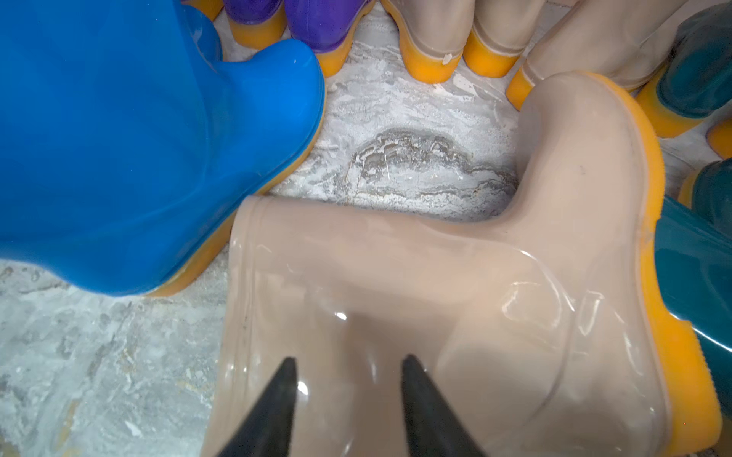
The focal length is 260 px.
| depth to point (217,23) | 30.5 centimetres |
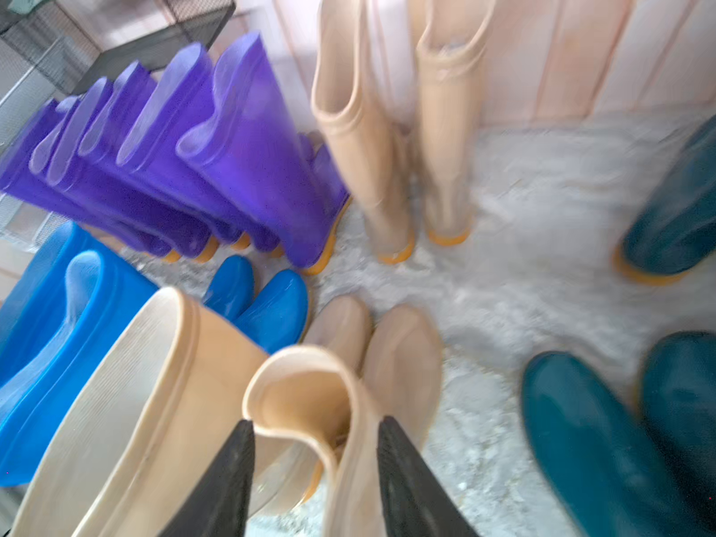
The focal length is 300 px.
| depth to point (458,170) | 29.0 centimetres |
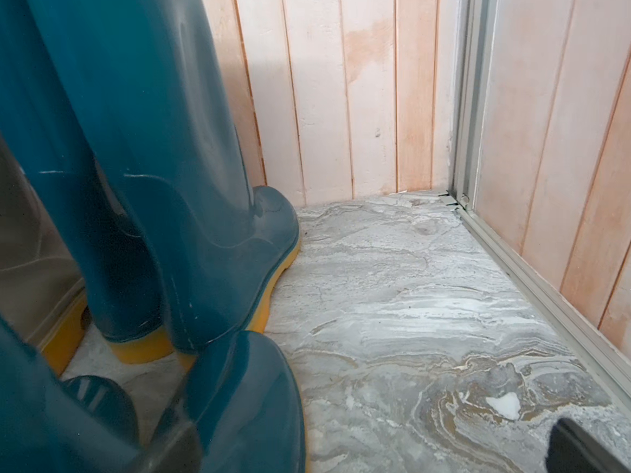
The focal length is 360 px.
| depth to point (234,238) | 27.7 centimetres |
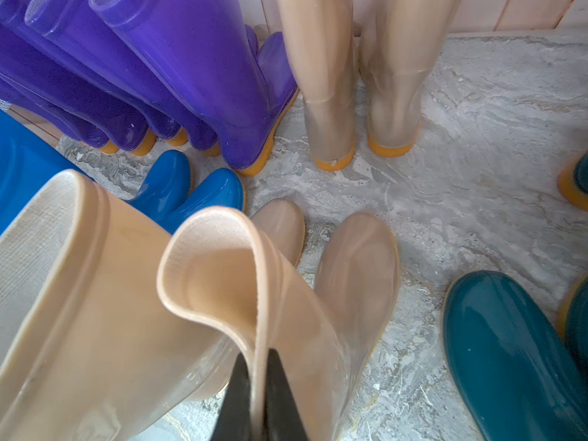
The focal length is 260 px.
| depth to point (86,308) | 11.1 centimetres |
